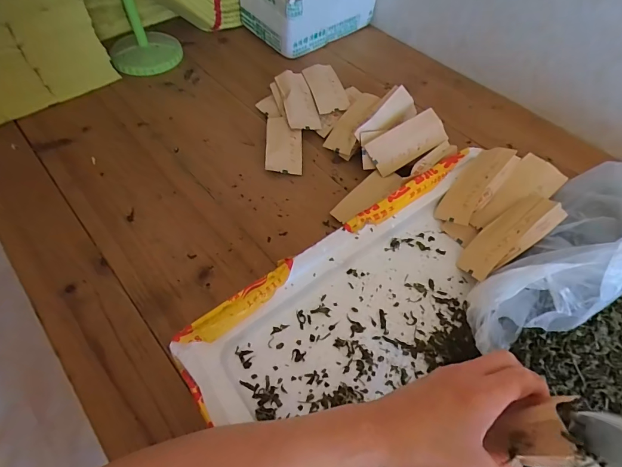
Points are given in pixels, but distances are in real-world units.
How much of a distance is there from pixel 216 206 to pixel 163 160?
0.396 feet

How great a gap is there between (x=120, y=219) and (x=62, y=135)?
0.592 feet

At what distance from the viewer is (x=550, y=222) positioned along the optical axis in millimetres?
363

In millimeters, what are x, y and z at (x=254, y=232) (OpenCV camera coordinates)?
(-73, -1, 460)

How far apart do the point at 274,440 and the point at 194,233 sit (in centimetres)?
28.3

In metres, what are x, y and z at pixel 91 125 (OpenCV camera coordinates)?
(-0.346, -0.170, 0.564)

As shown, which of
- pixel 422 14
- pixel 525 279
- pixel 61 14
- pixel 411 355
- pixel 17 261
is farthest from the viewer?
pixel 422 14

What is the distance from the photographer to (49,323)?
15.49 inches

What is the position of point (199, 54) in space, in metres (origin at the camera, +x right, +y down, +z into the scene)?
(-0.216, -0.347, 0.695)

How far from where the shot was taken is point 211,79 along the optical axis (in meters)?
0.652

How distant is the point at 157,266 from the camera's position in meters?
0.431

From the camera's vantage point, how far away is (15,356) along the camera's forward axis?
1.049m

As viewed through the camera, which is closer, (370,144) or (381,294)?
(381,294)

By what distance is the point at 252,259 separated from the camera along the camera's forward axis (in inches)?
17.51

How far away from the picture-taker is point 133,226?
0.464m

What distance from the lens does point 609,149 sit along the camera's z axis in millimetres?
553

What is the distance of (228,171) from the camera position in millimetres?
516

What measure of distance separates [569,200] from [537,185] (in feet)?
0.115

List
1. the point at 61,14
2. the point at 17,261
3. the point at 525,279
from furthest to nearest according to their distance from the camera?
the point at 61,14 > the point at 17,261 > the point at 525,279

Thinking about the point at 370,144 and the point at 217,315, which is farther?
the point at 370,144

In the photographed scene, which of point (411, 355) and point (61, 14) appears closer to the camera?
point (411, 355)

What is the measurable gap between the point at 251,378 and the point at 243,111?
0.422 meters

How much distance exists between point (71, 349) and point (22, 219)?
207 mm
